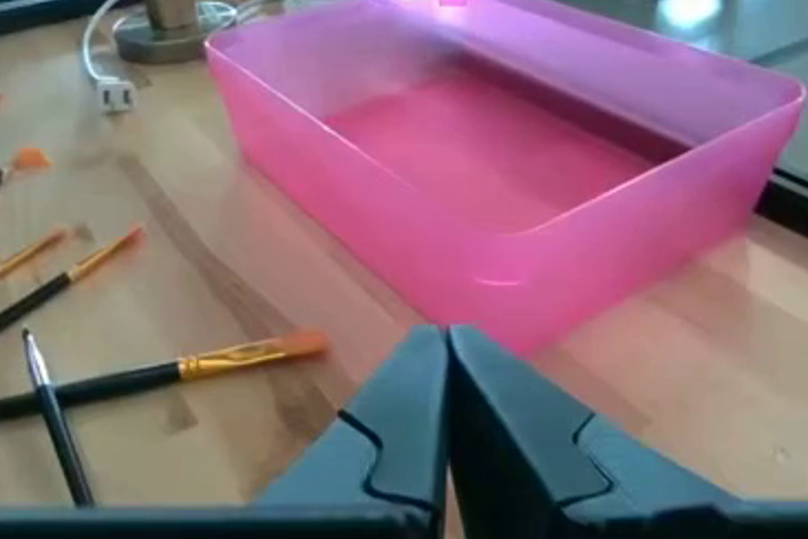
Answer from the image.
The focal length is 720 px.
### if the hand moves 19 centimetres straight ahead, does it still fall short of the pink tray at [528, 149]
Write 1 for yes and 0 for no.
1

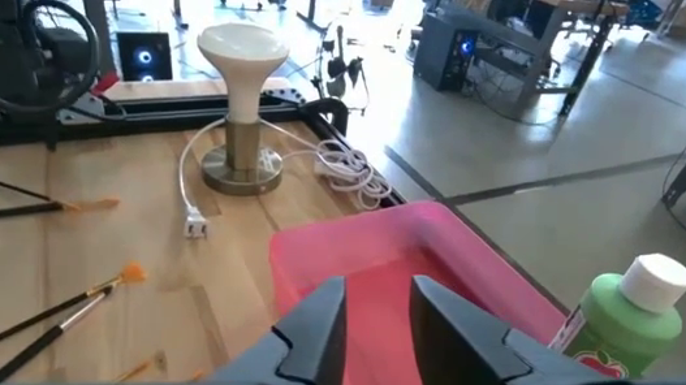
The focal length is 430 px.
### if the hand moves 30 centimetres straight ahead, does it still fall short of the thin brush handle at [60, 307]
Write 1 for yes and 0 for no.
0

